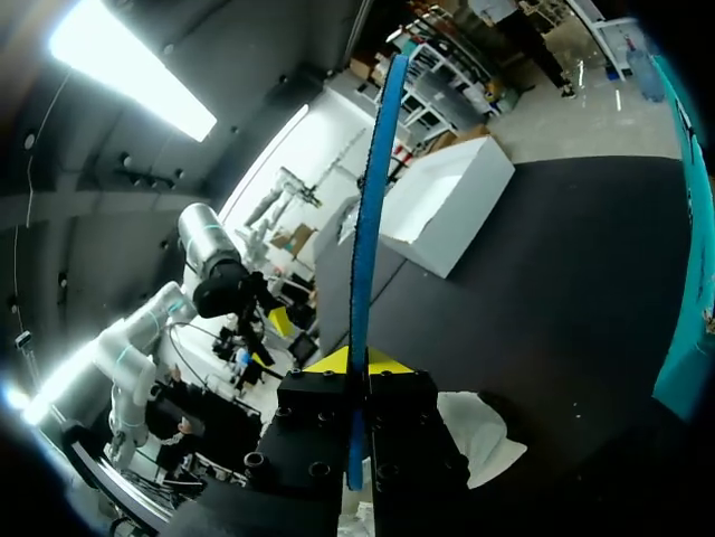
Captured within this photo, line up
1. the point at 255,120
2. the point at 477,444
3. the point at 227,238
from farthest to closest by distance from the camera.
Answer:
the point at 255,120 → the point at 227,238 → the point at 477,444

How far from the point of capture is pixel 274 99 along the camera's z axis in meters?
3.802

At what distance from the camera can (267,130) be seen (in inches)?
157.22

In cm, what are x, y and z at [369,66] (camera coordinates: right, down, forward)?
(18.5, -374.5, 335.0)

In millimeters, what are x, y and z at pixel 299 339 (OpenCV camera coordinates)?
(-521, 663, 1957)

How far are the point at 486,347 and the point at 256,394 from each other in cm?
458.0

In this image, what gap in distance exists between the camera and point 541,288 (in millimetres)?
232

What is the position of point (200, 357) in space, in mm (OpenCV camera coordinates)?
(-3698, 2180, 4290)

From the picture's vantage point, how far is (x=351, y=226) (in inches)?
55.52

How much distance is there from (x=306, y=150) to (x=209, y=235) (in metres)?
4.662

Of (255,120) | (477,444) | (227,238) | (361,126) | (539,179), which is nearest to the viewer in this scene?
(477,444)

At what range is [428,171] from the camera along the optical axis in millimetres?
707

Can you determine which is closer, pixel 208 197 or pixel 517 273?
pixel 517 273

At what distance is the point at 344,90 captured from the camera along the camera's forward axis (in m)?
4.094

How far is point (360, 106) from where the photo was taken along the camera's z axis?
4238 mm

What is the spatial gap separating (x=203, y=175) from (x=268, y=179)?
1383 mm

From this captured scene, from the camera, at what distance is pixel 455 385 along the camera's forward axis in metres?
0.260

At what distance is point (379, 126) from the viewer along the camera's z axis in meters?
0.073

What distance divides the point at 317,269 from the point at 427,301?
1.153 meters

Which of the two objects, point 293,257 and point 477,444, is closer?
point 477,444

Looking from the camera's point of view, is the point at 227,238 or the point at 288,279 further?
the point at 288,279

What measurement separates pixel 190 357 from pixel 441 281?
6015 millimetres

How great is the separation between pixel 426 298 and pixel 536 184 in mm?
307
